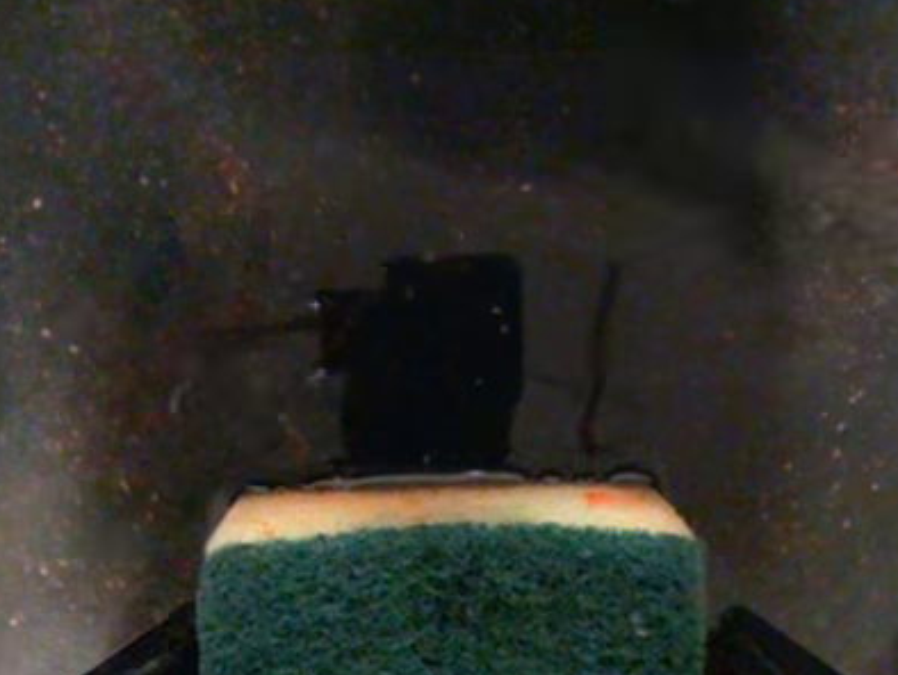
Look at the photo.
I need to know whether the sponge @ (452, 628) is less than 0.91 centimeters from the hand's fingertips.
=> No.
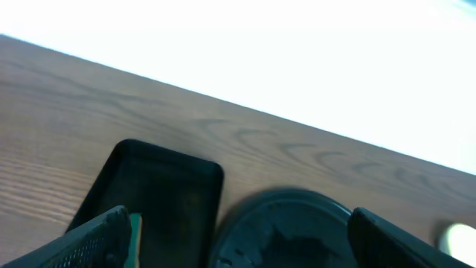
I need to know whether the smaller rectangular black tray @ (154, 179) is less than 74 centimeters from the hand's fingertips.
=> Yes.
